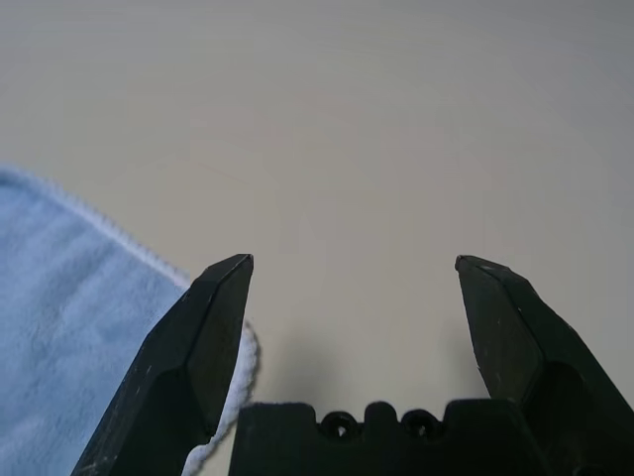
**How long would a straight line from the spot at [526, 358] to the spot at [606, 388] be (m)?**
~0.014 m

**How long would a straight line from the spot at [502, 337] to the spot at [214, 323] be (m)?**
~0.069 m

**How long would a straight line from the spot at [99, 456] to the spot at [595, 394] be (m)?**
~0.085 m

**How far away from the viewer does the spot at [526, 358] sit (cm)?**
Approximately 8.2 cm.

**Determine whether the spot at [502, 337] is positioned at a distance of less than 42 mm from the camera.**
Nope.

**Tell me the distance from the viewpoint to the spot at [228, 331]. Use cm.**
About 10.1 cm from the camera.

